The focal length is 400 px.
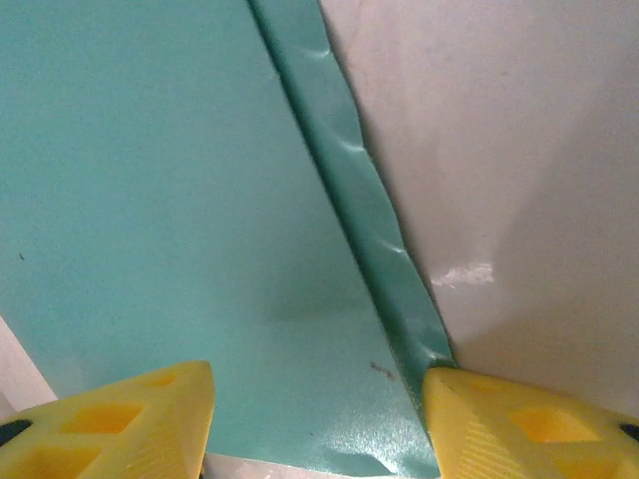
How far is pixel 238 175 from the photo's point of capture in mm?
88

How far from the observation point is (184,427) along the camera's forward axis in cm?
7.5

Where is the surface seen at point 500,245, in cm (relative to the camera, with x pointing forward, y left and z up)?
(6.7, -3.1, -0.1)

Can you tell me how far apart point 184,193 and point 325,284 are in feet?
0.143

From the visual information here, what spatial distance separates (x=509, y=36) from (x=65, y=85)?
0.111 metres

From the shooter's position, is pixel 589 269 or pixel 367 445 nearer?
pixel 589 269

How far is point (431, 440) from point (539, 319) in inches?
1.80

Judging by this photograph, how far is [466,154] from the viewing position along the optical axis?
6.3 cm

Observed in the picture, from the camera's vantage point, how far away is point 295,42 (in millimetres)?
68

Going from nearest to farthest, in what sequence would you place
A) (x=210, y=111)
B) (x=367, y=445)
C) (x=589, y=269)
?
(x=589, y=269), (x=210, y=111), (x=367, y=445)

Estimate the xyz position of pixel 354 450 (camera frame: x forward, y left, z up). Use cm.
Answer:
(11.7, -1.1, -6.3)

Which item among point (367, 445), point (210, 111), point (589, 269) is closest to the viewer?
point (589, 269)

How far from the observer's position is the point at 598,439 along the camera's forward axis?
0.197ft

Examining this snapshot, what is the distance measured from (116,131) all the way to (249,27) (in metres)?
0.054

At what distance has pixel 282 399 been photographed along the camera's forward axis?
0.402 feet

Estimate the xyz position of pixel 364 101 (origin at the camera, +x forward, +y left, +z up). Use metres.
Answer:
(0.068, -0.008, 0.024)

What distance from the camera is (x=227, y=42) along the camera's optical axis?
2.93 inches

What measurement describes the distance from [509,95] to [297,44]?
36mm

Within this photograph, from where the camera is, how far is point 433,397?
0.296 feet

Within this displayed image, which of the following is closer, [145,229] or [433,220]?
[433,220]

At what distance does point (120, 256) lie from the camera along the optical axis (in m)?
0.131

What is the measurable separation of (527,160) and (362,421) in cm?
8.3

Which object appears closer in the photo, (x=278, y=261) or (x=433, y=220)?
(x=433, y=220)
